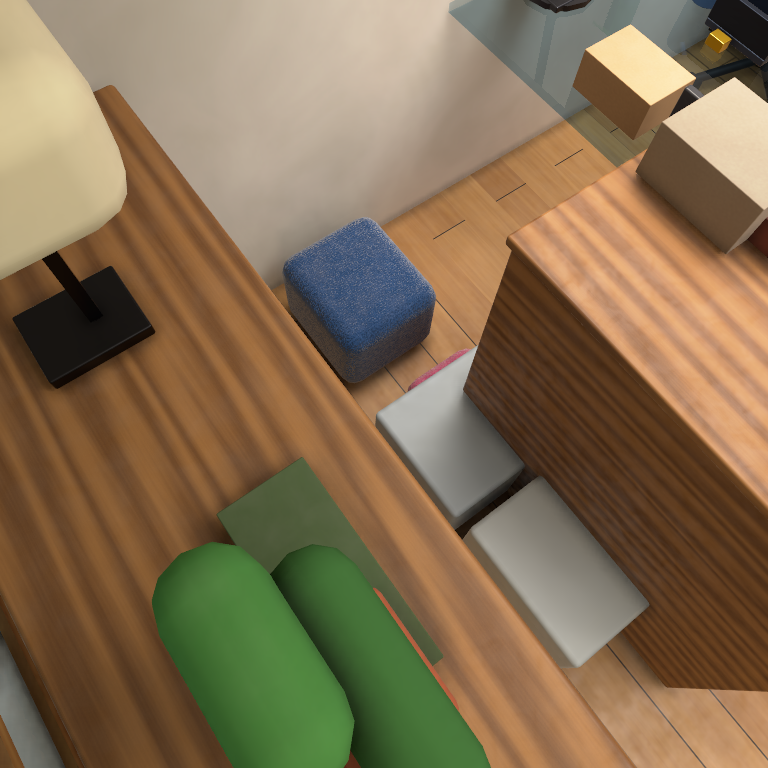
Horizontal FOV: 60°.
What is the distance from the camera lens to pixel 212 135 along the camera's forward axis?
149.7 centimetres

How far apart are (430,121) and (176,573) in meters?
1.806

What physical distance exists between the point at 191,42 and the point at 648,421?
1105 millimetres

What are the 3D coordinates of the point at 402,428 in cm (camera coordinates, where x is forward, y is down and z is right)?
(170.2, 11.4, 4.8)

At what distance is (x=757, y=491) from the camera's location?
97.2cm

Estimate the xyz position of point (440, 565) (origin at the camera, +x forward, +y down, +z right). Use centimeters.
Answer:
(86.2, 23.6, 7.4)

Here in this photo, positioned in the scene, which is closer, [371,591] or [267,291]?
[371,591]

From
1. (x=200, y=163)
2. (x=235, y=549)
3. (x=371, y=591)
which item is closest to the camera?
(x=235, y=549)

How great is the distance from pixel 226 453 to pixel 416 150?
1.431 m

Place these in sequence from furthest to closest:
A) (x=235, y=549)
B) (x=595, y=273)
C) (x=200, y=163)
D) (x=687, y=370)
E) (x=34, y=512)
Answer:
(x=200, y=163) > (x=595, y=273) > (x=687, y=370) > (x=34, y=512) > (x=235, y=549)

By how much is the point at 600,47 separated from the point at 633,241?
57.2cm

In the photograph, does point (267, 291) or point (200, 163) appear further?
point (200, 163)

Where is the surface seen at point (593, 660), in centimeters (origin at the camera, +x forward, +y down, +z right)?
(173.4, 72.4, 54.9)

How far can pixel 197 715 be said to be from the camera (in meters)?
0.784

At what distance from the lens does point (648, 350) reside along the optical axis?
1.061 meters

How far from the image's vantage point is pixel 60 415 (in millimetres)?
929

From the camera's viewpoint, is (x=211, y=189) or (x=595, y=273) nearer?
(x=595, y=273)

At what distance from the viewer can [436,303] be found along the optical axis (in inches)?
84.85

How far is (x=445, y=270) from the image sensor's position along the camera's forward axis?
2207 mm

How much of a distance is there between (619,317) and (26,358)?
916 millimetres

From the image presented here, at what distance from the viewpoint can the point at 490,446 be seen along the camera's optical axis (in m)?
1.689

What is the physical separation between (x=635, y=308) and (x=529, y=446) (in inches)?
22.43

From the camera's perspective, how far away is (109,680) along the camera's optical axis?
31.35 inches
